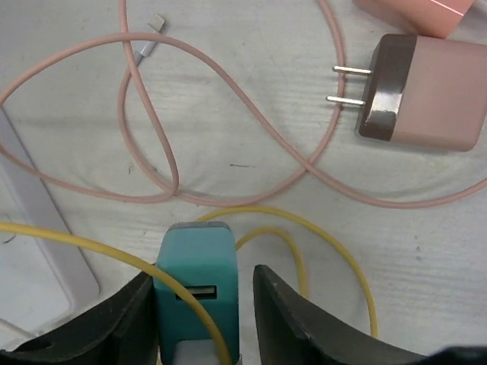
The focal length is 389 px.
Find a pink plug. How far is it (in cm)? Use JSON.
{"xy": [424, 92], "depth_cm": 14.9}
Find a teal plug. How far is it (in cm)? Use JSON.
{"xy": [195, 255], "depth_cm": 12.4}
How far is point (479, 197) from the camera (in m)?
0.172
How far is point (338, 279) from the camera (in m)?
0.197
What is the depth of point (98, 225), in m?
0.234
